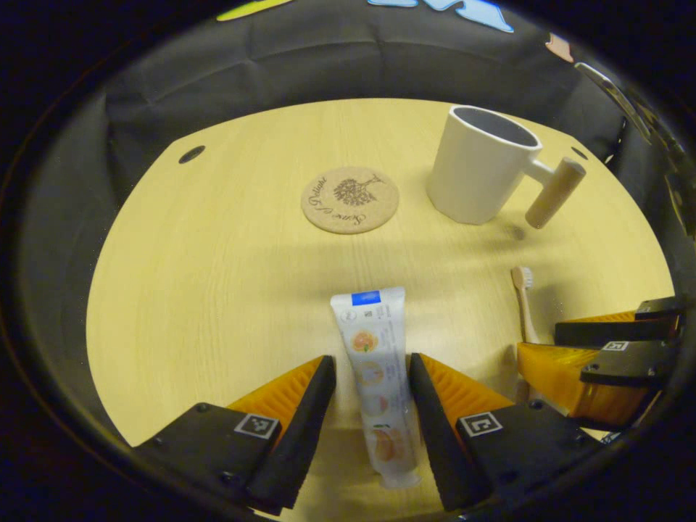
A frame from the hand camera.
If the robot must leave behind whichever item appears nearer the top of the photo, which of the toothpaste or the white cup does it take?

The toothpaste

Of the toothpaste or the white cup, which one would someone be wrong to call the one on the left in this photo?

The white cup

If the robot collected items in top-down order as shown in the photo, which of the toothpaste or the white cup would be collected later?

The toothpaste

Name the side of the toothpaste where the white cup is, left or right.

Right

